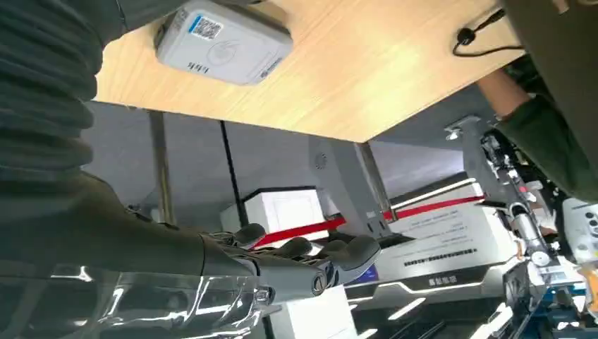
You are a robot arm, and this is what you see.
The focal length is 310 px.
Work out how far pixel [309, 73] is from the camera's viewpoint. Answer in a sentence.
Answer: The camera sees pixel [309, 73] at a depth of 41.3cm.
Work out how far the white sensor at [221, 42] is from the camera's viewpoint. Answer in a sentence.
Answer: The camera sees the white sensor at [221, 42] at a depth of 28.0cm.
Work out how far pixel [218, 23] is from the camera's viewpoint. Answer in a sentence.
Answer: The camera sees pixel [218, 23] at a depth of 25.9cm.
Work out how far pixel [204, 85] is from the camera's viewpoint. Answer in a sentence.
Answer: The camera sees pixel [204, 85] at a depth of 37.3cm.
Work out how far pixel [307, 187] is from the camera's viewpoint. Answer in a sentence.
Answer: The camera sees pixel [307, 187] at a depth of 419.3cm.
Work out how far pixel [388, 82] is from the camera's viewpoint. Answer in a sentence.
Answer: The camera sees pixel [388, 82] at a depth of 50.1cm.
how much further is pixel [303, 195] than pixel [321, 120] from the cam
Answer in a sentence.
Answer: How much farther pixel [303, 195] is than pixel [321, 120] from the camera: 350.1cm.
